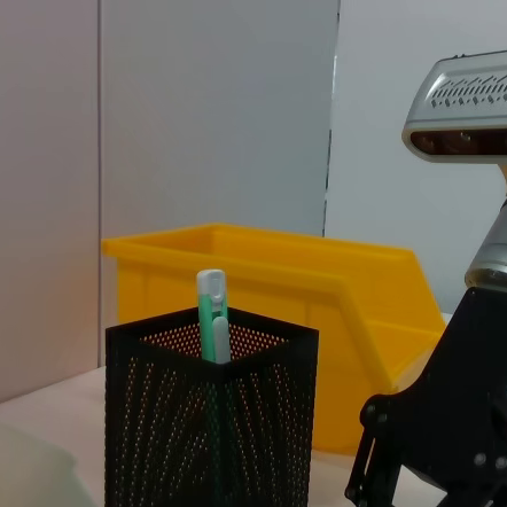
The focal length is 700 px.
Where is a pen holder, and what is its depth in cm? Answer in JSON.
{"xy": [207, 436], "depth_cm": 29.7}
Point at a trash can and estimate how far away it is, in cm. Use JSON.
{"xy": [318, 310], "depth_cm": 43.1}
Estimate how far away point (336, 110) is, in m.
0.908
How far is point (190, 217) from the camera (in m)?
0.667
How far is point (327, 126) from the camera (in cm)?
90.0
